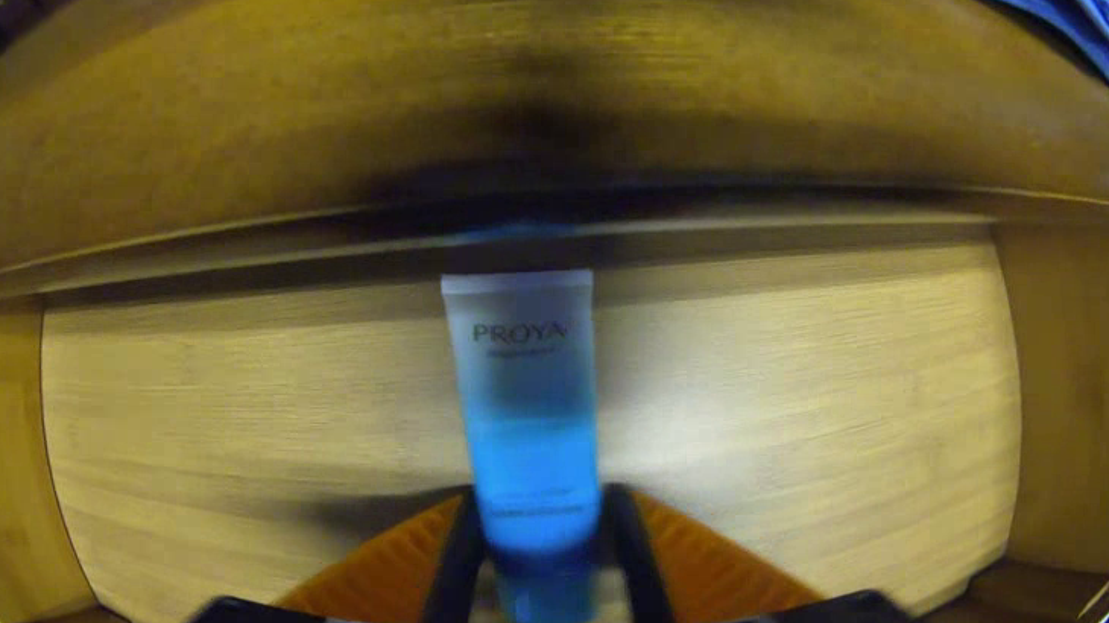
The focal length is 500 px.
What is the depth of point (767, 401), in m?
0.151
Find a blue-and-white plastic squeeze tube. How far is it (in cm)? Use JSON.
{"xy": [523, 406], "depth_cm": 11.8}
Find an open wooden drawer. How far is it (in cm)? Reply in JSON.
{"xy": [252, 421], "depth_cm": 15.0}
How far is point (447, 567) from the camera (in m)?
0.098
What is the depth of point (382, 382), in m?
0.152
